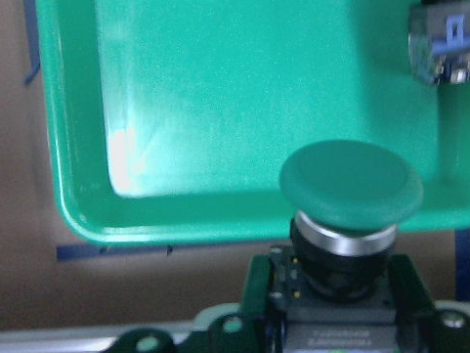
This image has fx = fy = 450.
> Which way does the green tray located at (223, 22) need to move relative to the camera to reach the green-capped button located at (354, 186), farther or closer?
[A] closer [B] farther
A
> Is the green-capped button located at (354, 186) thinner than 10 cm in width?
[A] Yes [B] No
A
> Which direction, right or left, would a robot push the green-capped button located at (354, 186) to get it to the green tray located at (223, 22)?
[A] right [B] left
B
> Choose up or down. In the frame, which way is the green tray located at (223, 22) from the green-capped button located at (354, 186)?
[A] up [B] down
A
